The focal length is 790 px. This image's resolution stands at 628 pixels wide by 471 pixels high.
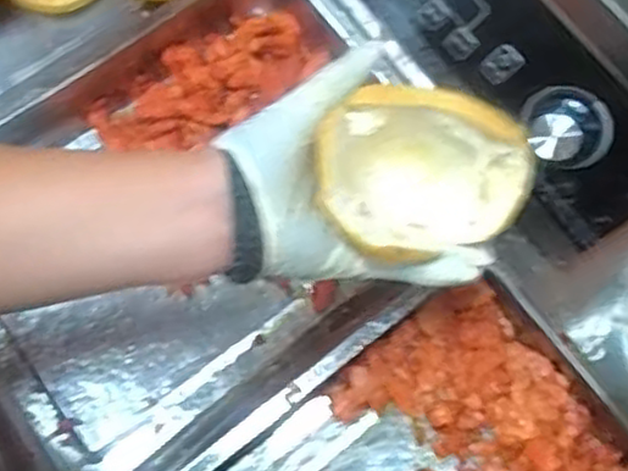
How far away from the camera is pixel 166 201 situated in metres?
0.37

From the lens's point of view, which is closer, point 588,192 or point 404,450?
point 588,192

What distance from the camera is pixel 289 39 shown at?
0.63 meters

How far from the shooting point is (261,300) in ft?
1.98

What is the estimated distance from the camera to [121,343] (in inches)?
23.15

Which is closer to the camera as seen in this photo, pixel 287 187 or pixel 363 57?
pixel 287 187

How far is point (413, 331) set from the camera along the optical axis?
597 mm

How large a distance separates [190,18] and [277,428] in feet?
1.05

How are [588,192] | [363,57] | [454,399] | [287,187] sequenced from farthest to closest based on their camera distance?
[454,399]
[588,192]
[363,57]
[287,187]

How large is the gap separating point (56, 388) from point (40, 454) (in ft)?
0.15

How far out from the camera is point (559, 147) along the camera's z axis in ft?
1.67

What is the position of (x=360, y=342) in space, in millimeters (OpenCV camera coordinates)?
(30, 71, 555)

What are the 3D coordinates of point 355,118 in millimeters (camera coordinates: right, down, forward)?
(22, -64, 427)

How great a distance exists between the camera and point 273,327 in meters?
0.60

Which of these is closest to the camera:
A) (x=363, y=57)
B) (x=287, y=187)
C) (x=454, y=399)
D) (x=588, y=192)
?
(x=287, y=187)

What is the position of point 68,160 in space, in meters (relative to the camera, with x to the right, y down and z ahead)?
(-0.115, -0.035, 0.360)

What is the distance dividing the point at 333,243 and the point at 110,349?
25.4cm

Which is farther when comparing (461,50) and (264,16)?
(264,16)

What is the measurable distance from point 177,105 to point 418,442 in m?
0.30

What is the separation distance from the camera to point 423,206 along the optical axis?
47.2 cm

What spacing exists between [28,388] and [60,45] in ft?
0.92

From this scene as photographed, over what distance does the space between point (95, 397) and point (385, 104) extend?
0.32 metres

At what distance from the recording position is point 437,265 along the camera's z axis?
1.380 ft
